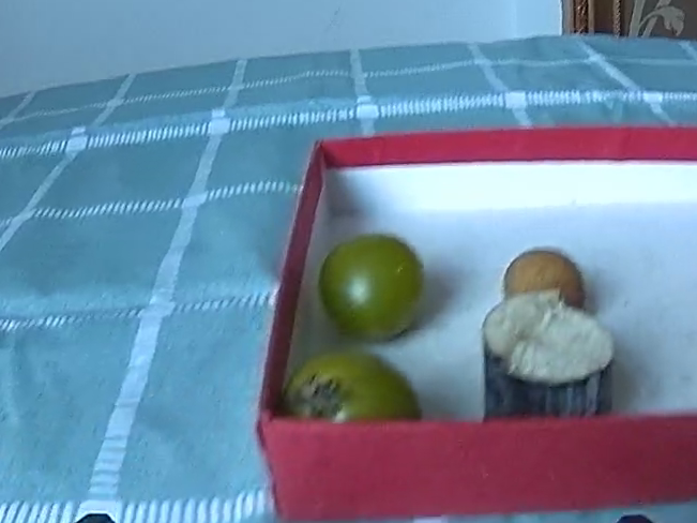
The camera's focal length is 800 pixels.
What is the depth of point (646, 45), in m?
0.581
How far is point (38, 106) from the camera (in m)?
0.564
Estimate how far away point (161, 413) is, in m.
0.238
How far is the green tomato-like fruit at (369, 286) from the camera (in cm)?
24.9
